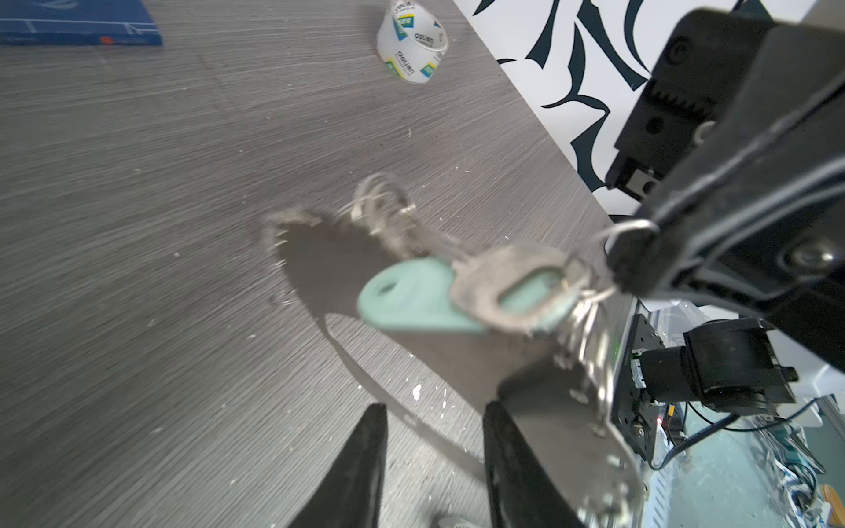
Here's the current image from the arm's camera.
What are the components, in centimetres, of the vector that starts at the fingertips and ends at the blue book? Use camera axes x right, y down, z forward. (-23.2, -21.2, 13.0)
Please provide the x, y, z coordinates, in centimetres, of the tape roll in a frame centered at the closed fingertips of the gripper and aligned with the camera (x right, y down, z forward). (-2.6, -28.7, 26.6)
